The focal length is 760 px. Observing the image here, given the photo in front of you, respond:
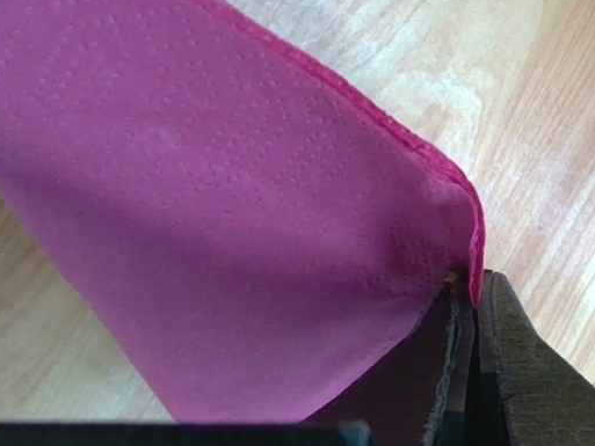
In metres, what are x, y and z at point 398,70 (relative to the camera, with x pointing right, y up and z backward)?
(0.020, 0.031, -0.151)

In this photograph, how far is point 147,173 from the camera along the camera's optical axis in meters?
0.129

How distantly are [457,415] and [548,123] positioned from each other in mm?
111

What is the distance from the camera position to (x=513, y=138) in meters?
0.169

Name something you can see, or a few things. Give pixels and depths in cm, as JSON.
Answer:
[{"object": "pink napkin", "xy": [162, 155], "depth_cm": 12.8}]

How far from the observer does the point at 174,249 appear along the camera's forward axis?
13.7 cm

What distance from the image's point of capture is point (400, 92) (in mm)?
153

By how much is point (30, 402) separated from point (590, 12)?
140 mm

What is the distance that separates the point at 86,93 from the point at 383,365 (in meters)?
0.061

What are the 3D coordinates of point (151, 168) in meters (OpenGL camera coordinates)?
(-0.022, 0.009, -0.128)

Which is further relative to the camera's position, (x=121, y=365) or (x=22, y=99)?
(x=121, y=365)

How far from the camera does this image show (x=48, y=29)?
0.375 ft

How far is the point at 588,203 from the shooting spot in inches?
7.39

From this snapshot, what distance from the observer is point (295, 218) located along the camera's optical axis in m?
0.133

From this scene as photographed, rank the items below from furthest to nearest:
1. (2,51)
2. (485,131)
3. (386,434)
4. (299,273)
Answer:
(485,131) > (299,273) > (2,51) > (386,434)

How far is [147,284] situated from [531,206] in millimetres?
92

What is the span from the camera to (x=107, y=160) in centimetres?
12.7

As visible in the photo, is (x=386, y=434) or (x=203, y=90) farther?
(x=203, y=90)
